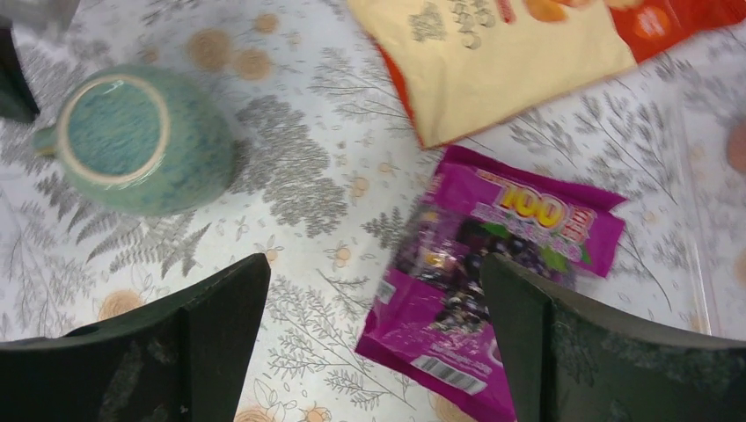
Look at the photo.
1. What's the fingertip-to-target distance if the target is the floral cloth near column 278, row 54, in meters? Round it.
0.25
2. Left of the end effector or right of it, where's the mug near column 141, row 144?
left
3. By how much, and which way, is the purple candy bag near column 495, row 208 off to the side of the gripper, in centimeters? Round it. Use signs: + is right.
+8
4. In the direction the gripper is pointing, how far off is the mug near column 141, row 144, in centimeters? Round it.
11
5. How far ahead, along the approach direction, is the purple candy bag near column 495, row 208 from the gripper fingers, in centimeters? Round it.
8
